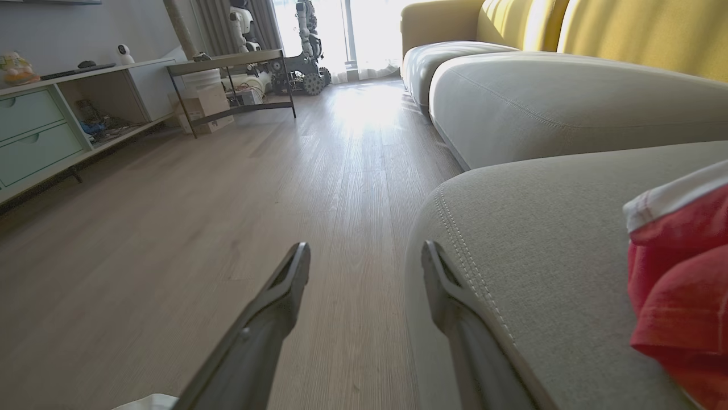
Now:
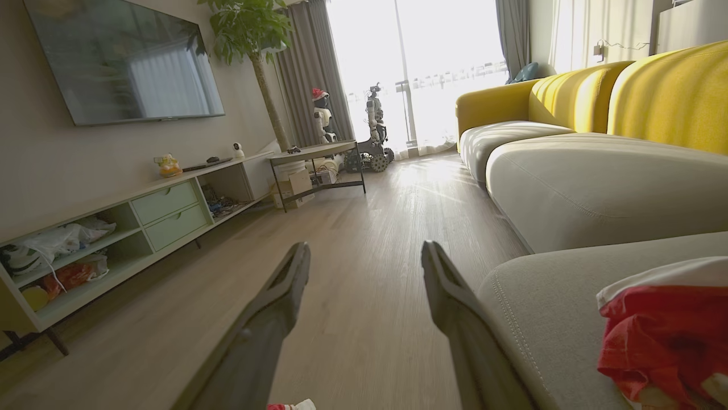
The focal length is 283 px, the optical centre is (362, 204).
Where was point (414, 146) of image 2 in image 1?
[353, 67]
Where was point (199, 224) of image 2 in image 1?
[71, 150]
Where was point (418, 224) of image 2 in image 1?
[354, 151]
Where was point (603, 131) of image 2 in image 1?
[553, 50]
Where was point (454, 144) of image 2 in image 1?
[397, 69]
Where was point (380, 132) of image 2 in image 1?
[314, 45]
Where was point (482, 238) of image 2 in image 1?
[420, 165]
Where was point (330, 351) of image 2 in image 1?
[235, 298]
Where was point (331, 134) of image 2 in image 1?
[253, 44]
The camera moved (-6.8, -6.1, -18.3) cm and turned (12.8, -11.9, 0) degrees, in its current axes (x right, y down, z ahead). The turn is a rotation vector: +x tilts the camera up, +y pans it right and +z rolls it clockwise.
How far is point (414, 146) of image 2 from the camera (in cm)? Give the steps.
Same point in image 1: (353, 67)
Lens distortion: small
Corrected for the turn = (353, 67) rotated by (-12.8, 11.9, 0) degrees = (411, 137)
Parallax in y = 137 - 146 = -9 px, too small to triangulate
Depth by eye ≈ 381.4 cm
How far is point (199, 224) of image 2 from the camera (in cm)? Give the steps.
Same point in image 1: (71, 150)
Lens distortion: too large to triangulate
Depth by eye ≈ 175.5 cm
